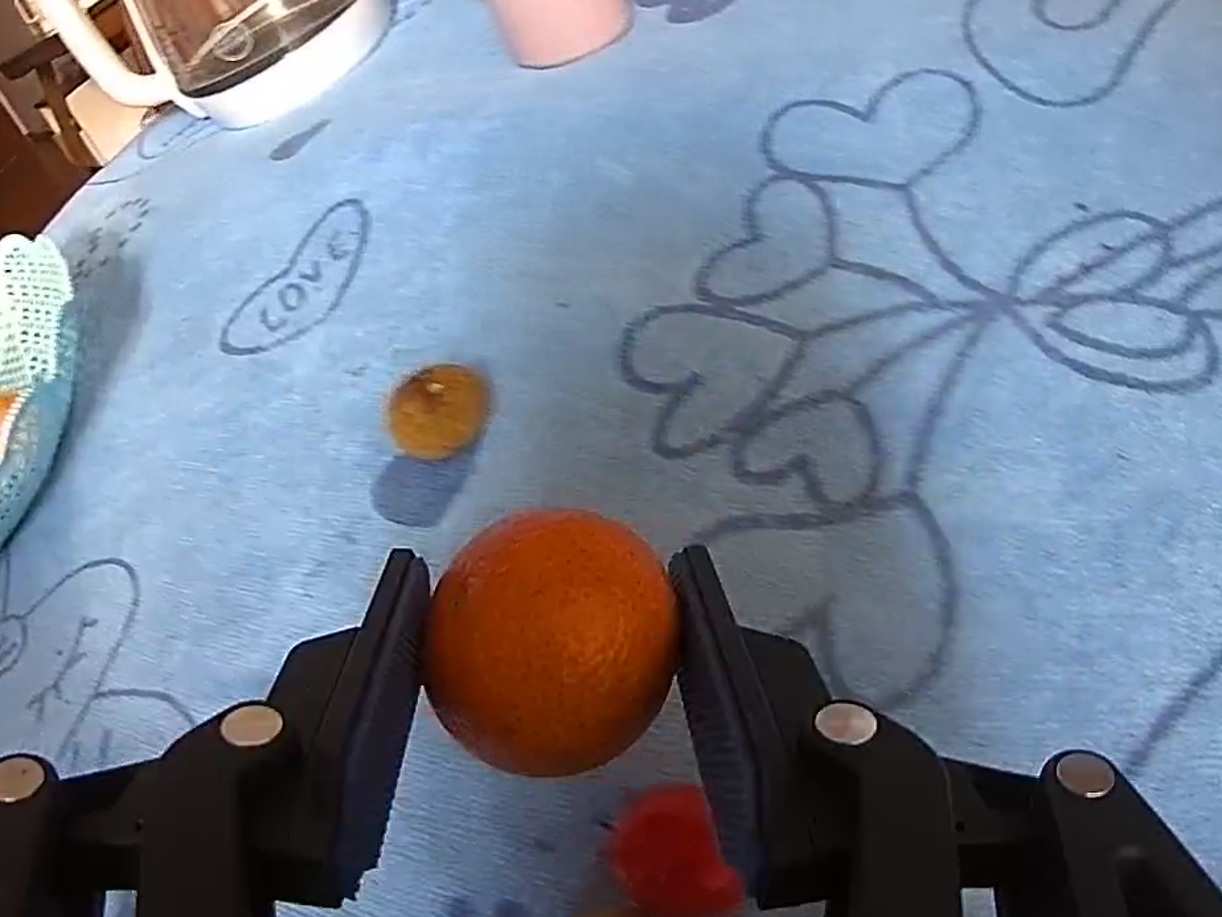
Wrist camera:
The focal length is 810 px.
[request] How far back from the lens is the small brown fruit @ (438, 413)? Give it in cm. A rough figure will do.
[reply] 21 centimetres
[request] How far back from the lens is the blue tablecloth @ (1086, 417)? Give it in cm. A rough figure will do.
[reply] 16 centimetres
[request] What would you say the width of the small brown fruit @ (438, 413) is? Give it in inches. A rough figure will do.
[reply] 1 inch
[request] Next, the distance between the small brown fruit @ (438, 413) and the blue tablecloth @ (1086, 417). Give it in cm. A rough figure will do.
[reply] 16 centimetres
